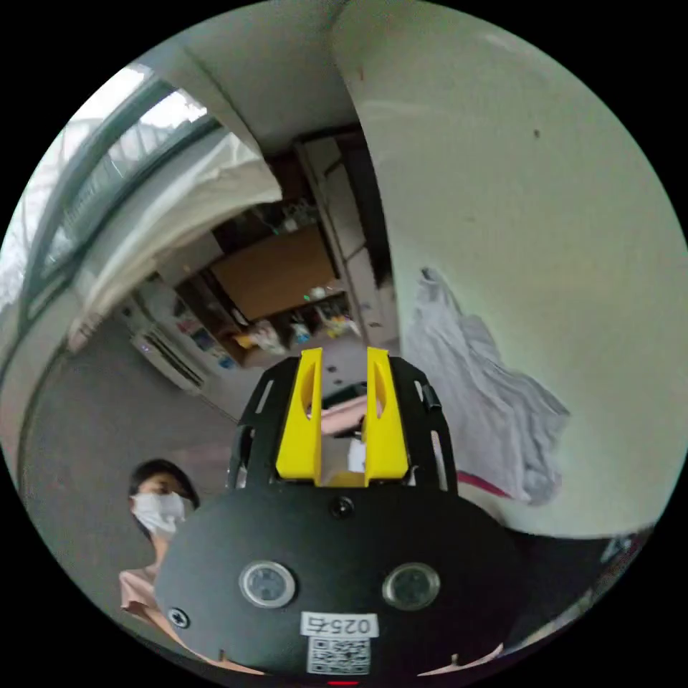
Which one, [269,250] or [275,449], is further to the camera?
[269,250]

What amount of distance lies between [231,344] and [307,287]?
2.839ft

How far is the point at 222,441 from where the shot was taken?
80.27 inches

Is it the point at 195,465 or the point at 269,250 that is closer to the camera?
the point at 269,250

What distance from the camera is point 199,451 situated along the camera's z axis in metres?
1.669

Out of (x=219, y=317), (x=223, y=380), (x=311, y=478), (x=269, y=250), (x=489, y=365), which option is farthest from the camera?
(x=223, y=380)

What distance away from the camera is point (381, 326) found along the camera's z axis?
51.49 inches

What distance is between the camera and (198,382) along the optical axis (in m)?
1.641

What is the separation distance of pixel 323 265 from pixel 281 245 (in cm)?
27.0

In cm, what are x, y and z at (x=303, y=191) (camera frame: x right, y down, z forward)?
(-21.0, -81.6, 81.5)

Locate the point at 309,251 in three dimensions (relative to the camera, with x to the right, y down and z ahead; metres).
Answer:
(-0.199, -0.561, 1.033)

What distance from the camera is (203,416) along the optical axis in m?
1.883

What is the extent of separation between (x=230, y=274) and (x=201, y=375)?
46.54 inches

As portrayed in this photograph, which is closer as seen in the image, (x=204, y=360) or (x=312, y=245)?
(x=312, y=245)

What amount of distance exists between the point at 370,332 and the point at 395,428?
4.188 feet

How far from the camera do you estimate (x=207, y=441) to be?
1819 millimetres

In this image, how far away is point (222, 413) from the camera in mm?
2194

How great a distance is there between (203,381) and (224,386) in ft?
0.973

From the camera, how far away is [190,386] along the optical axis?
5.209 ft

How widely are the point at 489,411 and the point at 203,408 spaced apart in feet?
8.395

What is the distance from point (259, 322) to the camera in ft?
4.672

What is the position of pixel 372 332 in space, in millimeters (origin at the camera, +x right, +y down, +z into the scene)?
(187, -127, 1330)

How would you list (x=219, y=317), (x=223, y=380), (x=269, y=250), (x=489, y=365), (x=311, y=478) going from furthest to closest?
(x=223, y=380) → (x=219, y=317) → (x=269, y=250) → (x=489, y=365) → (x=311, y=478)
